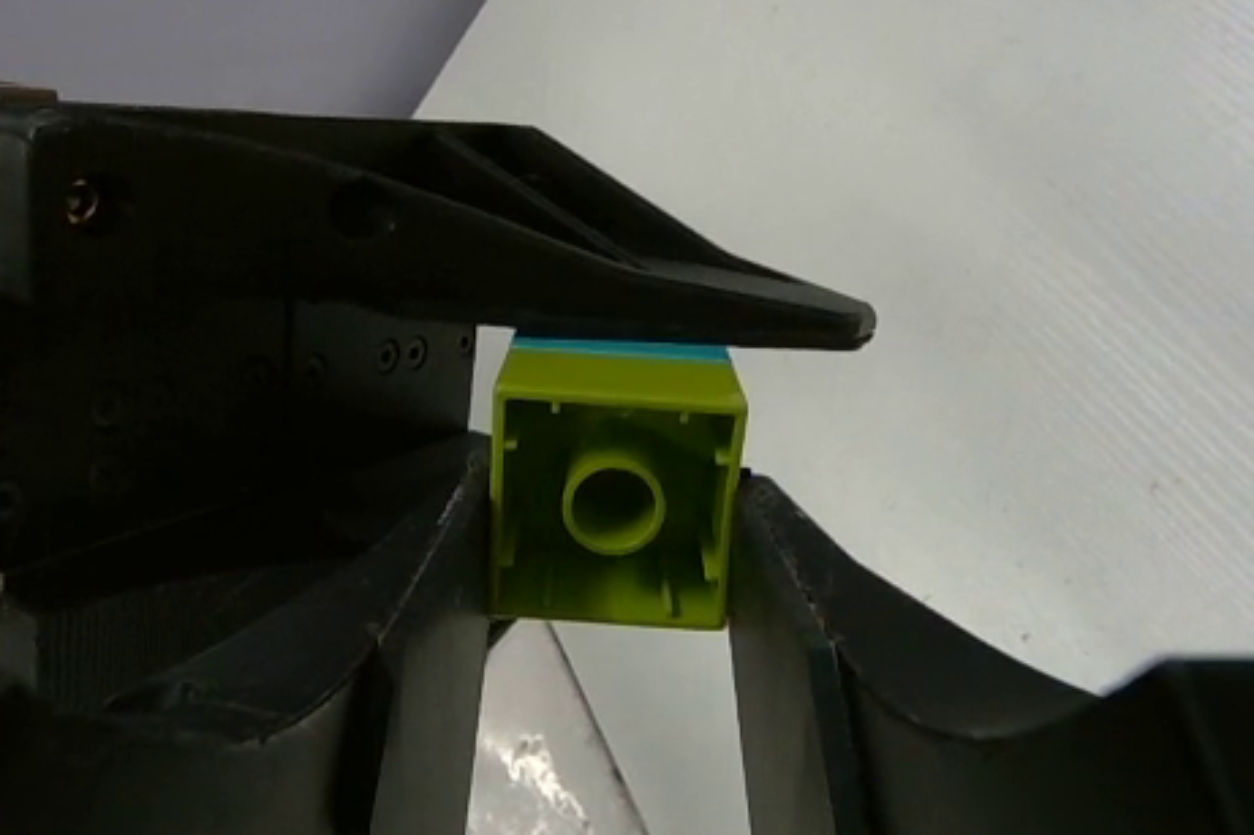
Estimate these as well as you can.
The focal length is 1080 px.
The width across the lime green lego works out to 3.1 cm.
